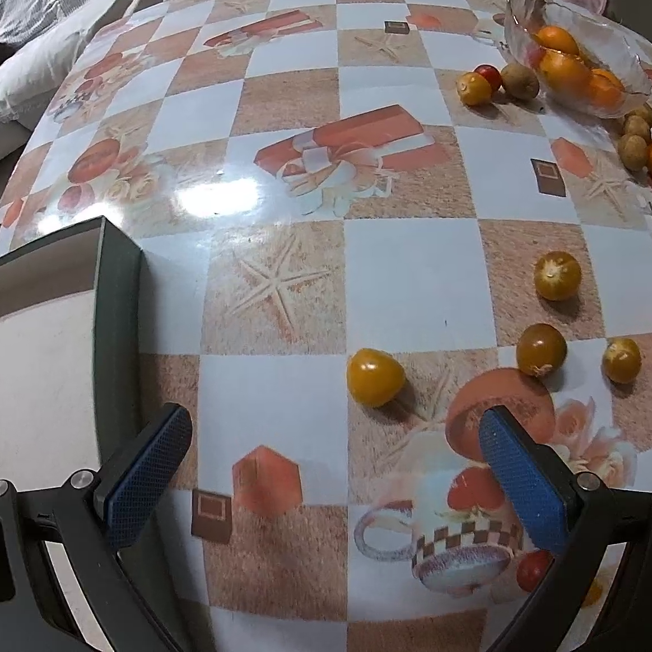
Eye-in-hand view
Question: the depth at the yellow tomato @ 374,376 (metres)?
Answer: Looks like 0.123 m.

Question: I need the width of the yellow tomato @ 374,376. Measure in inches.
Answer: Around 0.9 in across.

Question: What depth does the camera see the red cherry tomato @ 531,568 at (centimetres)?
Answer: Estimated at 10.3 cm.

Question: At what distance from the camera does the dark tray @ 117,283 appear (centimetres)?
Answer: Depth: 14.0 cm.

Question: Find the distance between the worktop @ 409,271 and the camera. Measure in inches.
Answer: About 6.0 in.

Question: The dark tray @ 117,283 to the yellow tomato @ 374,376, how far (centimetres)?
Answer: That's roughly 12.3 cm.

